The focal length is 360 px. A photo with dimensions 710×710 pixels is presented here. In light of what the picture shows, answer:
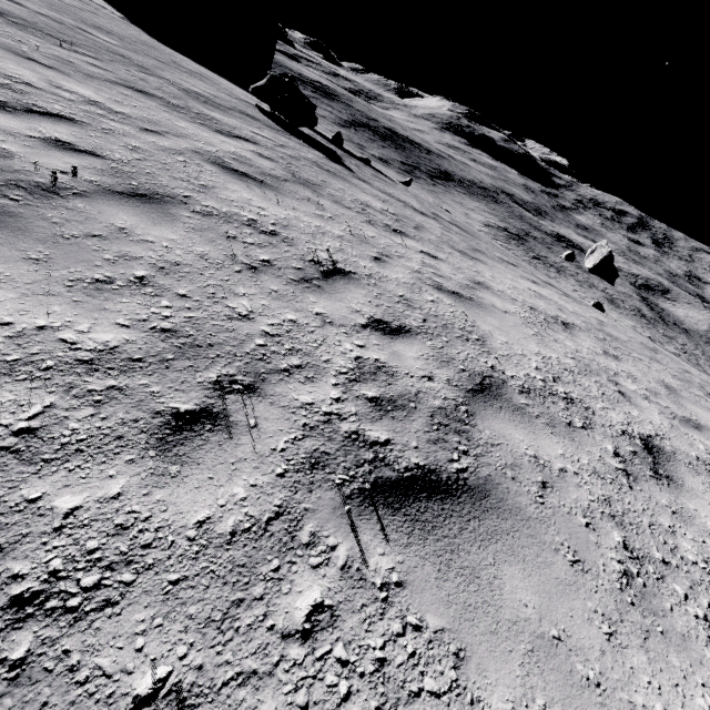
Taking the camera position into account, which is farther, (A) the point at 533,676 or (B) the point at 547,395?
(B) the point at 547,395

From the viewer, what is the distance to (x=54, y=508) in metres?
1.40

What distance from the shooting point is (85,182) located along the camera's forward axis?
11.6 ft

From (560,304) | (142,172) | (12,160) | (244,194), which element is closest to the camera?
(12,160)

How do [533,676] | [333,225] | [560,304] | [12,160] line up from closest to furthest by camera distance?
1. [533,676]
2. [12,160]
3. [333,225]
4. [560,304]

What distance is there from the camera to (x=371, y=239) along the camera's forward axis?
6242 mm

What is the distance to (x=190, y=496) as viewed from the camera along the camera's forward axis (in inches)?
64.2

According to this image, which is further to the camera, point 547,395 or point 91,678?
point 547,395

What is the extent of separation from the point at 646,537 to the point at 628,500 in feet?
1.14

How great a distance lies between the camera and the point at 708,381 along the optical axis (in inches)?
448

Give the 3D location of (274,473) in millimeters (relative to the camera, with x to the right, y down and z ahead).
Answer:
(-429, 631, 1895)

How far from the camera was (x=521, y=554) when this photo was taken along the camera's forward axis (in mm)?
2107

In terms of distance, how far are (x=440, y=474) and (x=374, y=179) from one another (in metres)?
12.1

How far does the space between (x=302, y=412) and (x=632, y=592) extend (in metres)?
2.36

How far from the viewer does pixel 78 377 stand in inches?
74.4

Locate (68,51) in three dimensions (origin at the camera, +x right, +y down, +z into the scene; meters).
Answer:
(-6.20, -6.56, 7.67)

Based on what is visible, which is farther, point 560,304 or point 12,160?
point 560,304

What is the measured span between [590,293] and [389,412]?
56209 millimetres

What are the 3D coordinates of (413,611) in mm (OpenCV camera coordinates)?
(264, 1166, 1611)

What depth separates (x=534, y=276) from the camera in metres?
12.1

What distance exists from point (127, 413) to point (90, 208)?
8.17 feet

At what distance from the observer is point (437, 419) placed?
2.84 metres

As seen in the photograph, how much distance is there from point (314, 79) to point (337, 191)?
8971 cm
